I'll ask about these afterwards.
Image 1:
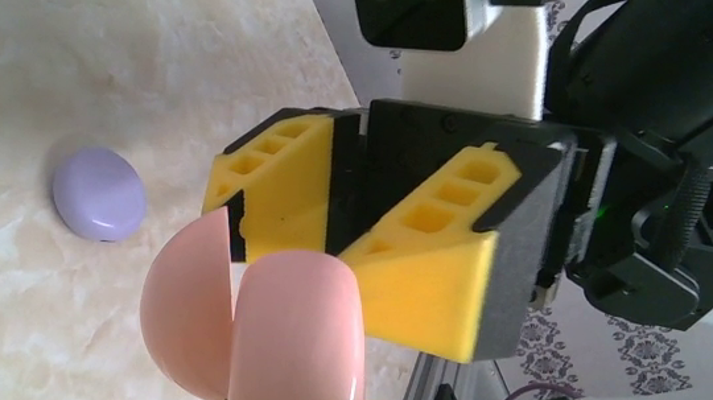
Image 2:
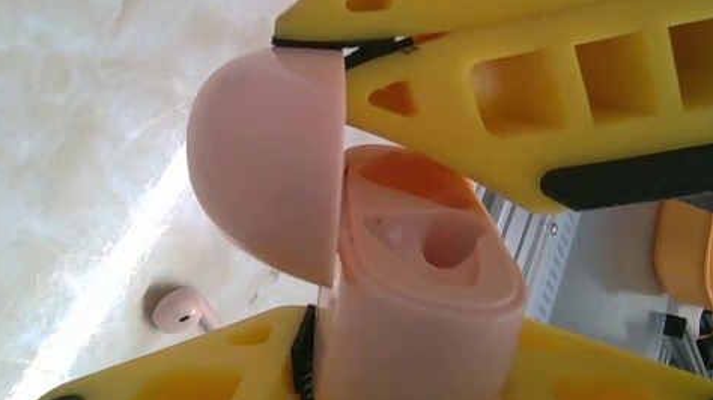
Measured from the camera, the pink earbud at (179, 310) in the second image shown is 21.1 cm away.
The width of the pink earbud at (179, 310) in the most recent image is 1.4 cm.
